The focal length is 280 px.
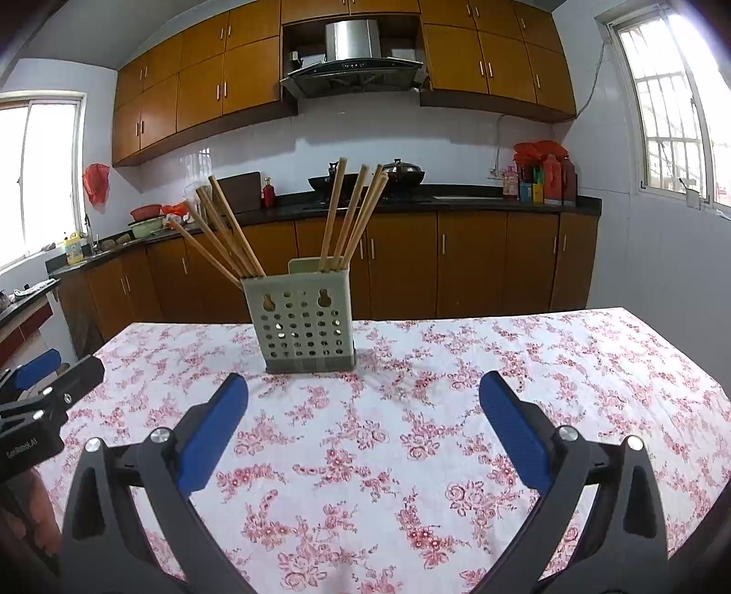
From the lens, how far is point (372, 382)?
35.0 cm

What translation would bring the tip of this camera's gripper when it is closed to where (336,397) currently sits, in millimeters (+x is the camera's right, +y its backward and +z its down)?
(-34, -196, 84)

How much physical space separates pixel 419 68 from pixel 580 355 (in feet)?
5.465

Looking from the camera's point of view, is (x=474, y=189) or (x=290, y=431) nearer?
(x=290, y=431)

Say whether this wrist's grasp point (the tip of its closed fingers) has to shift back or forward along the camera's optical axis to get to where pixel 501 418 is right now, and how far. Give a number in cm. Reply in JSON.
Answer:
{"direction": "back", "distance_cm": 3.8}

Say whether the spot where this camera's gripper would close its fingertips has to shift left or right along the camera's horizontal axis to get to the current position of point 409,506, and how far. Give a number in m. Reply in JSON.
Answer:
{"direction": "right", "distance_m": 0.037}

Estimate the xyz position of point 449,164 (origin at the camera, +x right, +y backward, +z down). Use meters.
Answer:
(0.615, -1.794, -0.967)

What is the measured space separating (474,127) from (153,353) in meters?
2.211

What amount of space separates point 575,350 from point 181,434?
50.4cm

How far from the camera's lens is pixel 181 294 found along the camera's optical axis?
1601mm

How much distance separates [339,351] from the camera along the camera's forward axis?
370mm

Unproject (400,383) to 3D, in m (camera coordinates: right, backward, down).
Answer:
(0.047, -0.345, 0.108)

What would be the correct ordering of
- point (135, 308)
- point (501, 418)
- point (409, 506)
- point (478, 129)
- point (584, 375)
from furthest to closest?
point (478, 129), point (135, 308), point (584, 375), point (409, 506), point (501, 418)

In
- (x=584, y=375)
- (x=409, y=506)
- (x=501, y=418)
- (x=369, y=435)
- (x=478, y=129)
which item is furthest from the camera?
(x=478, y=129)

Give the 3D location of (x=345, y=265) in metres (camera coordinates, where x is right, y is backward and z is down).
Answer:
(-0.021, -0.318, -0.037)

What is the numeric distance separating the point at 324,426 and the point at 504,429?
23.3 centimetres

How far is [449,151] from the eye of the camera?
69.22 inches

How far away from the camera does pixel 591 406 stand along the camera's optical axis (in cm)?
24.4

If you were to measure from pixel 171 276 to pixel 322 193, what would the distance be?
45.22 inches

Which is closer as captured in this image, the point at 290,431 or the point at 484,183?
the point at 290,431

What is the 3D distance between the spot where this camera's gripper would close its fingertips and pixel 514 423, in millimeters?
71

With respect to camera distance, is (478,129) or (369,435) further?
(478,129)

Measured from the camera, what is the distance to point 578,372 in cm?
31.0

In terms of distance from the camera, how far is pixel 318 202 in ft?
5.833

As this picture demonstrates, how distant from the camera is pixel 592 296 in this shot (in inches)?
58.55

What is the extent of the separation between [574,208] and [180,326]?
207.9 cm

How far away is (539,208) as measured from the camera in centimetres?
135.4
